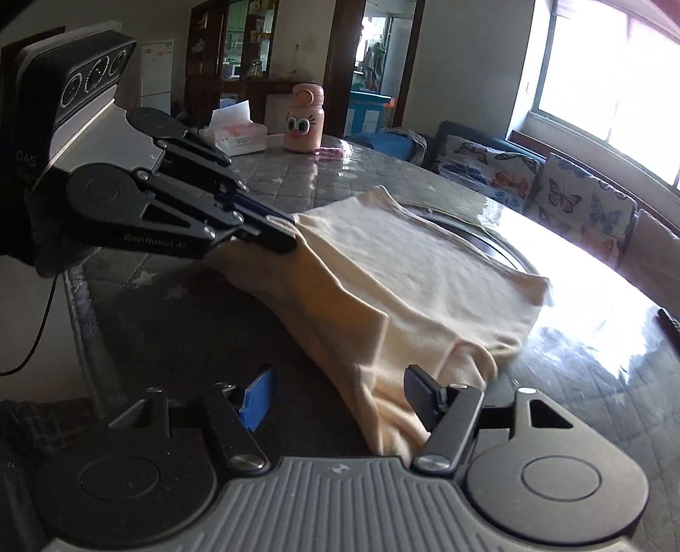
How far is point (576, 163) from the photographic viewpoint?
5.130ft

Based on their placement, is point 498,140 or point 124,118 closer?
point 124,118

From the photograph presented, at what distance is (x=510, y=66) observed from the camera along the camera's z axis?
1.403 meters

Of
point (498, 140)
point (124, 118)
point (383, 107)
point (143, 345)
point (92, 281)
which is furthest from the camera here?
point (383, 107)

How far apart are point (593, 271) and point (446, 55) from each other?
2.015 m

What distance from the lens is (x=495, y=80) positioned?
4.980ft

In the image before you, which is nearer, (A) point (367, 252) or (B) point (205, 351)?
(B) point (205, 351)

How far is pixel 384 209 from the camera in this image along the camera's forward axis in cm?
43.7

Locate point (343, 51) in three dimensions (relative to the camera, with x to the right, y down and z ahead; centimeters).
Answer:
(3.2, -215.6, 219.6)

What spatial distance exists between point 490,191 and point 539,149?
0.693 metres

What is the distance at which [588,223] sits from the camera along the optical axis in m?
1.287

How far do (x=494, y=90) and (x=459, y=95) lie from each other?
0.256m

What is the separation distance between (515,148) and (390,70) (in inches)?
116.23

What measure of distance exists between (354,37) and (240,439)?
3.128 meters

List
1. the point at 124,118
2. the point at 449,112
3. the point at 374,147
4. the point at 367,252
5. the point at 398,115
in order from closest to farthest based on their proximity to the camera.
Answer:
1. the point at 124,118
2. the point at 367,252
3. the point at 374,147
4. the point at 449,112
5. the point at 398,115

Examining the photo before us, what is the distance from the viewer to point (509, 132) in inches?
66.34

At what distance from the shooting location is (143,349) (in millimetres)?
194

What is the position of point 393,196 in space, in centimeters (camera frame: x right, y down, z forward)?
(8.7, -15.7, 49.0)

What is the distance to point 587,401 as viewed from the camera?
8.17 inches

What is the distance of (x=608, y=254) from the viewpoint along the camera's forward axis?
1.241 metres

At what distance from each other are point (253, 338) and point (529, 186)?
1821mm

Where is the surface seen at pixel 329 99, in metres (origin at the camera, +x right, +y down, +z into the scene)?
(-0.098, -1.764, 2.470)

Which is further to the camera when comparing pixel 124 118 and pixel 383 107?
pixel 383 107
